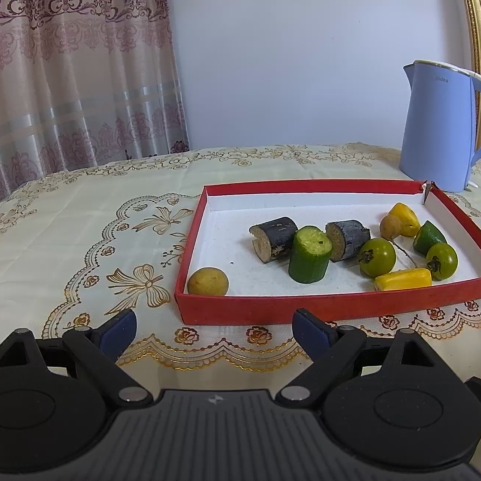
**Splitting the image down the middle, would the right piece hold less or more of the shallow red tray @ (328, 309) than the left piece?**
more

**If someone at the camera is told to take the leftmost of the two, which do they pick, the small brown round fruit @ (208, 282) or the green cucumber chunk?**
the small brown round fruit

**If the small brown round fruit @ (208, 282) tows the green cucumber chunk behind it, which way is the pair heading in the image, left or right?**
left

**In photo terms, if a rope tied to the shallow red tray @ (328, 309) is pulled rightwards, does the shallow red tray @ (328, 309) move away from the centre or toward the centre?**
away from the centre

